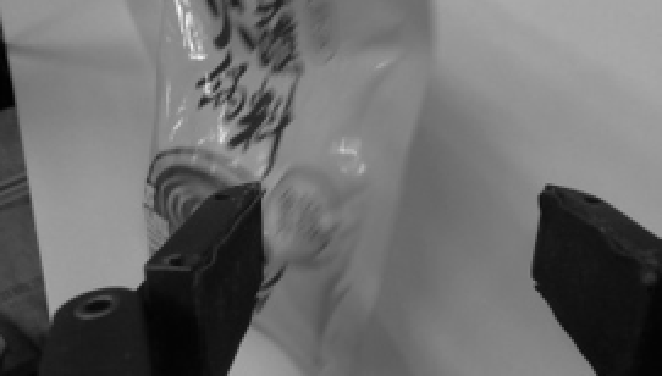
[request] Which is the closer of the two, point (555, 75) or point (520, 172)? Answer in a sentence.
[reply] Of point (555, 75) and point (520, 172), the shallower in depth is point (520, 172).
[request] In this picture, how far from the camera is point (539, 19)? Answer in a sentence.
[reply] Point (539, 19) has a depth from the camera of 274 mm.
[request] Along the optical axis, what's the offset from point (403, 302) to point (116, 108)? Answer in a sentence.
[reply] The depth of point (116, 108) exceeds that of point (403, 302) by 111 mm.
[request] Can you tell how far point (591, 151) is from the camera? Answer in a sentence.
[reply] The distance between the lens and point (591, 151) is 206 mm.
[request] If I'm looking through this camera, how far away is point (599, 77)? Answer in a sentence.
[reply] From the viewpoint of this photo, point (599, 77) is 235 mm away.
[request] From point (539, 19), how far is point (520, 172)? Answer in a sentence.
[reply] A straight line from point (539, 19) to point (520, 172) would be 128 mm long.
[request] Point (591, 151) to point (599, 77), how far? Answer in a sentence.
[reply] A straight line from point (591, 151) to point (599, 77) would be 57 mm long.
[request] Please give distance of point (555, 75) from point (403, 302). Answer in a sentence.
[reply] In the real scene, point (555, 75) and point (403, 302) are separated by 158 mm, point to point.
